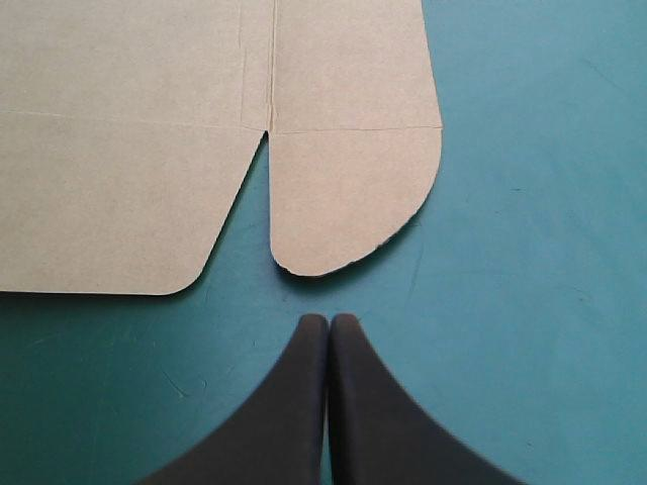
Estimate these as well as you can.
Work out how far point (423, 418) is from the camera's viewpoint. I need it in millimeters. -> ~77 mm
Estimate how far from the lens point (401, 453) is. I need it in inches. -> ~2.6 in
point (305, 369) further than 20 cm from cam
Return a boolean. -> False
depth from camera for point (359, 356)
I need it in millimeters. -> ~96 mm
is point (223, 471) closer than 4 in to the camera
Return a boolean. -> True
